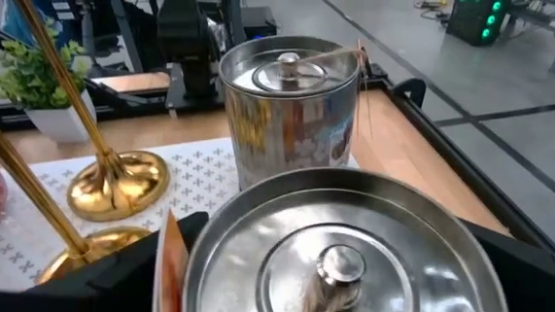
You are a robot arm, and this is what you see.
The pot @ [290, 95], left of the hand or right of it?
Left.

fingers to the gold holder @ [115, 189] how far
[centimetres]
16.6 centimeters.

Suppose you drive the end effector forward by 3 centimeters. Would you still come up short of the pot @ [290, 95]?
Yes.

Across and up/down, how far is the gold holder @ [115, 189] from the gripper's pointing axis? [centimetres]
13.2 centimeters left, then 2.8 centimeters down.

